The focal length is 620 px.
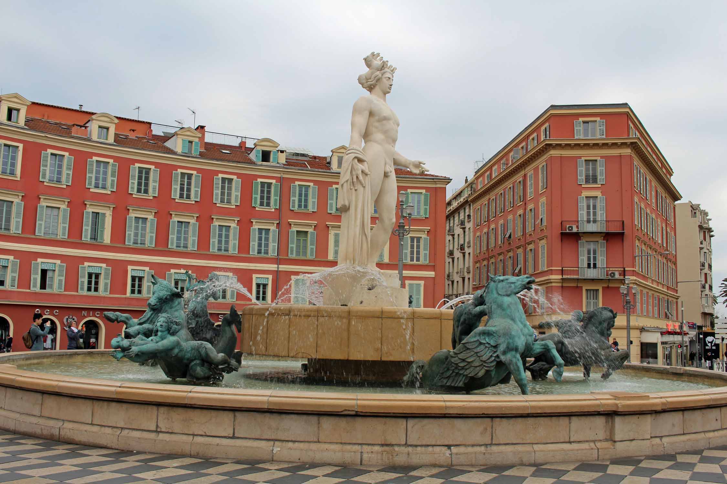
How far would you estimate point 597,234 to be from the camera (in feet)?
140

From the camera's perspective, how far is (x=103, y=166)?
124ft

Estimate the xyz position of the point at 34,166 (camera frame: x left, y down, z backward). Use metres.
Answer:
(18.76, -4.32, -35.62)

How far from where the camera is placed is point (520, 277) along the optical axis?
7.46 metres

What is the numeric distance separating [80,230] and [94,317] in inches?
206

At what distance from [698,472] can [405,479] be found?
250 centimetres

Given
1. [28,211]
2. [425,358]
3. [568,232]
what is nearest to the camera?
[425,358]

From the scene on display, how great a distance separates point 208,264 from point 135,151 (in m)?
8.26

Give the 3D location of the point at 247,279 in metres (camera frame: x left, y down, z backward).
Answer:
(7.44, 2.44, -40.16)

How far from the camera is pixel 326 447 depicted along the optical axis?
5.35 metres

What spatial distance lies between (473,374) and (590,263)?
38546 mm

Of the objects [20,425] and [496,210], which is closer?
[20,425]

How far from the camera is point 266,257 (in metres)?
40.9

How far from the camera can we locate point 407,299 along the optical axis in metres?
10.3

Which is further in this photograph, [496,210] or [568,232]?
[496,210]

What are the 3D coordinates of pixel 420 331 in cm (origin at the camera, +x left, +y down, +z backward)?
(-77, 120, -834)

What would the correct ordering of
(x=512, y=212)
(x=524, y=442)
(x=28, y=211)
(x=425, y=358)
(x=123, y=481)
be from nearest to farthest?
(x=123, y=481) < (x=524, y=442) < (x=425, y=358) < (x=28, y=211) < (x=512, y=212)

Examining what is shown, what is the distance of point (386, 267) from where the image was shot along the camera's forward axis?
42094mm

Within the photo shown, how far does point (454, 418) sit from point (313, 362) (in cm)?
391

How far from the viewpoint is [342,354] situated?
8.05m

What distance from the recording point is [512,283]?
7.22 m

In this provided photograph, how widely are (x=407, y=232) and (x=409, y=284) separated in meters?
22.4

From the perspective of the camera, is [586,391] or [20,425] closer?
[20,425]
